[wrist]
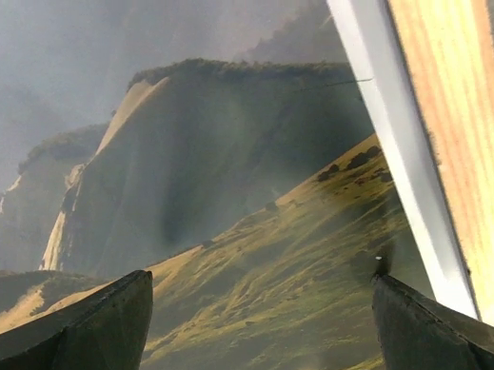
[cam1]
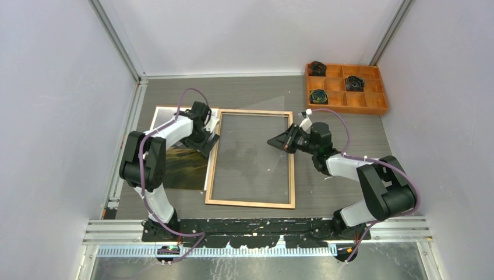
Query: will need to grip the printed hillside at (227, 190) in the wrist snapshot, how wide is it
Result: Around 2.2 in across.
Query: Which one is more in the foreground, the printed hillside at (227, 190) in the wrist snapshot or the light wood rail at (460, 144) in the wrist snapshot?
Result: the light wood rail
